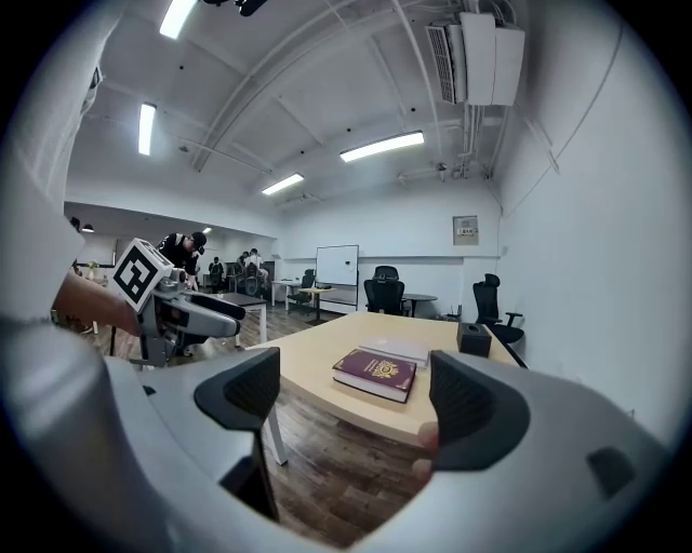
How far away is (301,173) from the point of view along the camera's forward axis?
126.70 inches

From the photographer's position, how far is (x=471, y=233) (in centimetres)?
255.1

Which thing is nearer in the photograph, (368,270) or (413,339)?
(413,339)

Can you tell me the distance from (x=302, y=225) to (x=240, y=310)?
15.883 feet

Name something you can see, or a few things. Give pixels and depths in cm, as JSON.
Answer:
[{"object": "maroon book", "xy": [375, 372], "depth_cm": 41.8}, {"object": "grey book", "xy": [398, 349], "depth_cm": 58.0}]

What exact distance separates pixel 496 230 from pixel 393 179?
91.74 inches

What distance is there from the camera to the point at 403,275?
10.785 ft

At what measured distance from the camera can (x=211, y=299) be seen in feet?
0.714

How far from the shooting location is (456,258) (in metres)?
2.773

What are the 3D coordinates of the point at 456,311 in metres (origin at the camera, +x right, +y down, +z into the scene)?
(1.982, 0.757, 2.733)

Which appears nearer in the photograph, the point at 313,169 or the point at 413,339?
the point at 413,339

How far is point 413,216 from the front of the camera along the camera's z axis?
10.188 feet

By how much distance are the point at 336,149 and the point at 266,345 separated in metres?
3.169

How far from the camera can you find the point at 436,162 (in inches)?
98.98

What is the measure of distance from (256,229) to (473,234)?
532.5cm

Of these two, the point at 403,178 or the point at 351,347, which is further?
the point at 403,178

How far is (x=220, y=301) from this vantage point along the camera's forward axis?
229 mm

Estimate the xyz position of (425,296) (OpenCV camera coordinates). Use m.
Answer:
(1.335, 0.452, 2.801)
